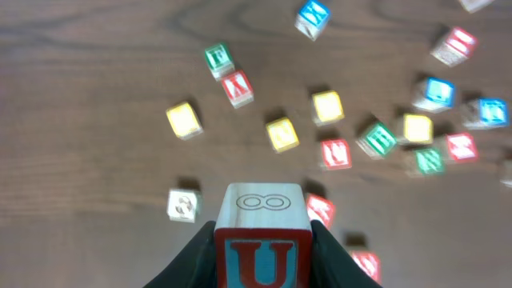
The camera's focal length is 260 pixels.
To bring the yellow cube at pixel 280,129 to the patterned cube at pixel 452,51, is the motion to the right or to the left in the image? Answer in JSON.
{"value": "right"}
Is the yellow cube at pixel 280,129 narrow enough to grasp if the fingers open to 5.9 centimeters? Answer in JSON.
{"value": true}
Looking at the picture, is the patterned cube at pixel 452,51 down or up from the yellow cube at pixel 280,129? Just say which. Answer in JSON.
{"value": "up"}
